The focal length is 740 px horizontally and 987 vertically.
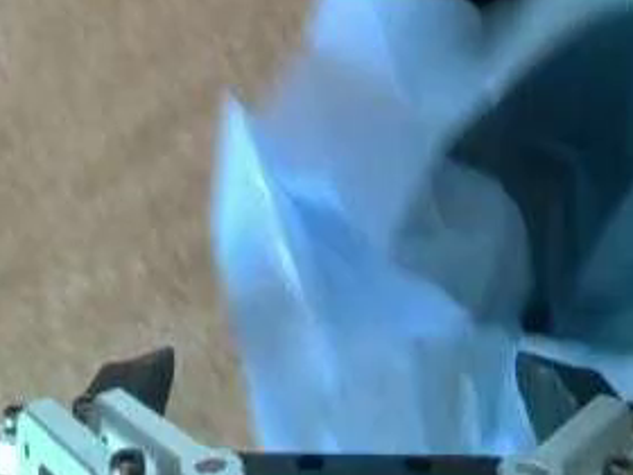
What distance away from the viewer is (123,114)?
2.104 feet

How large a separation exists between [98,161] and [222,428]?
20.9 centimetres

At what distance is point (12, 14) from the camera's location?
696 millimetres

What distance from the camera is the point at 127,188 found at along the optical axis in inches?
24.18

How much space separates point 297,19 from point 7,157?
0.272m

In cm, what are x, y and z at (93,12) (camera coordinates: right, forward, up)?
(-21.3, 68.6, 16.2)

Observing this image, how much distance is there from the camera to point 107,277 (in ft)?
1.930

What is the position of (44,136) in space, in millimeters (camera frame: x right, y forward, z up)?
(-241, 643, 68)

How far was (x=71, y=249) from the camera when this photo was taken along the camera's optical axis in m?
0.601

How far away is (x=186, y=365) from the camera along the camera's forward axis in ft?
1.849

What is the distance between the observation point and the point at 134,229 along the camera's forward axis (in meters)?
0.601

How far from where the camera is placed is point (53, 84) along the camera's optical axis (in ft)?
2.169
